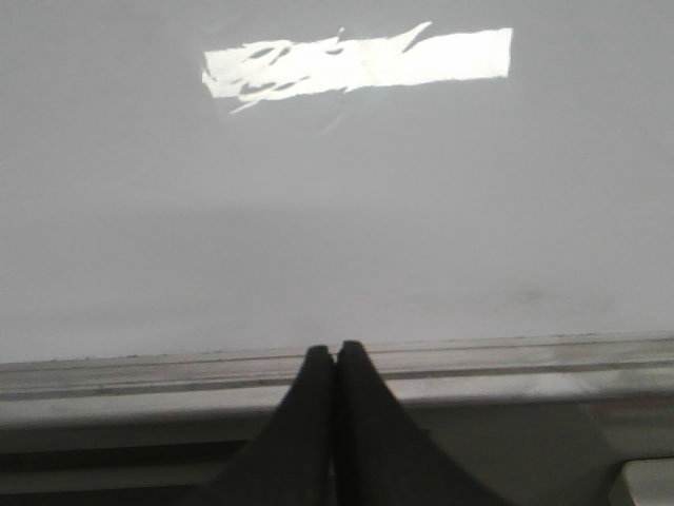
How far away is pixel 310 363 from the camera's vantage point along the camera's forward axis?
0.336 ft

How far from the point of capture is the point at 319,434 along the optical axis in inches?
3.06

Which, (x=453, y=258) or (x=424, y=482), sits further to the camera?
(x=453, y=258)

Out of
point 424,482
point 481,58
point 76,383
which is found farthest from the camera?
point 481,58

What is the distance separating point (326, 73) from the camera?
0.183 meters

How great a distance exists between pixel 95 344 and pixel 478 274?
0.129m

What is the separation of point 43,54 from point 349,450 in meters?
0.170

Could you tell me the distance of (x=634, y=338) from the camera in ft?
0.569

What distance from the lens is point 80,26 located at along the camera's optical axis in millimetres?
179

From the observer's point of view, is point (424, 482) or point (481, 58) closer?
point (424, 482)

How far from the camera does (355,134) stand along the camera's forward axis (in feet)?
0.591

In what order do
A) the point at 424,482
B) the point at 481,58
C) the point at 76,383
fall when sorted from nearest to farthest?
1. the point at 424,482
2. the point at 76,383
3. the point at 481,58

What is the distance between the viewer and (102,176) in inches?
6.88

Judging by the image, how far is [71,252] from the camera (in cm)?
17.2

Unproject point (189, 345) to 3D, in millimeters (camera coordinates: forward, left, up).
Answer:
(170, 50, -34)

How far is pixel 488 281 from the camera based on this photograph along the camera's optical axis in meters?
0.176

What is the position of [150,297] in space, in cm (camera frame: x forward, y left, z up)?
(17.2, 6.3, -1.9)

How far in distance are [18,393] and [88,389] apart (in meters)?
0.021

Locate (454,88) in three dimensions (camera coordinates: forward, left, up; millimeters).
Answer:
(184, -40, 55)

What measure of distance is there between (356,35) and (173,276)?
0.105 meters

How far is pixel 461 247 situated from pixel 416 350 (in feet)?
0.126

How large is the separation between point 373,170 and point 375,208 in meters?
0.013
